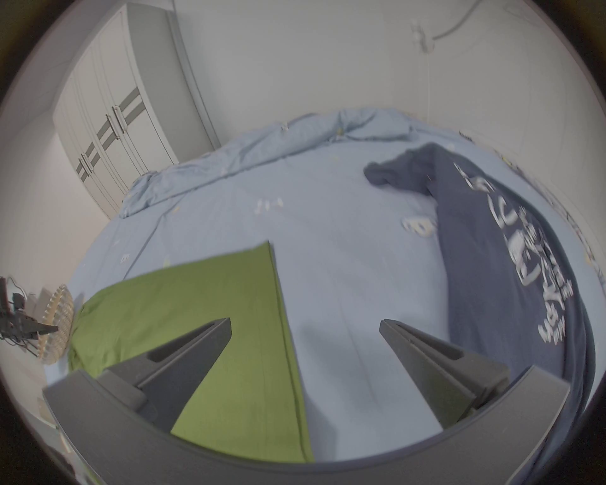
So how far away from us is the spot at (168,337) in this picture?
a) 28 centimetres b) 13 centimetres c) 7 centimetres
b
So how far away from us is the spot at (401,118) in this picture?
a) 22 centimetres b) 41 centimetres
b
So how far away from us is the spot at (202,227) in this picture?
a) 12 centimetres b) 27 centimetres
b
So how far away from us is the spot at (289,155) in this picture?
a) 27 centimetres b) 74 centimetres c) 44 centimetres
c
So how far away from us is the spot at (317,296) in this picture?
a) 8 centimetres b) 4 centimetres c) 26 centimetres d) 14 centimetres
d
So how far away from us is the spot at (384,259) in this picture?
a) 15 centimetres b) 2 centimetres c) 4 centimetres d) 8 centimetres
a
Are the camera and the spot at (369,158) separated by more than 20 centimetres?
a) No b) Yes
b
